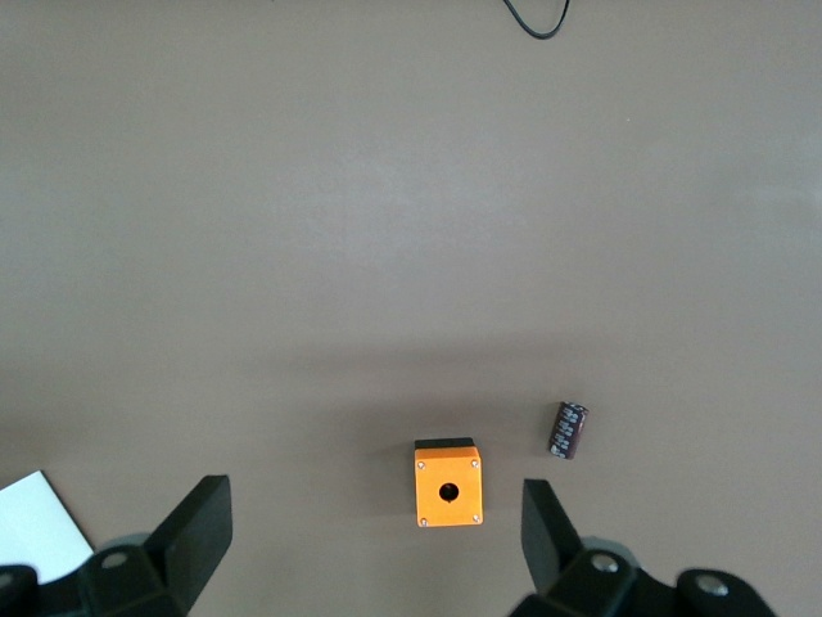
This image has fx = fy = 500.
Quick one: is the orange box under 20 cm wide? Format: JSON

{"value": true}

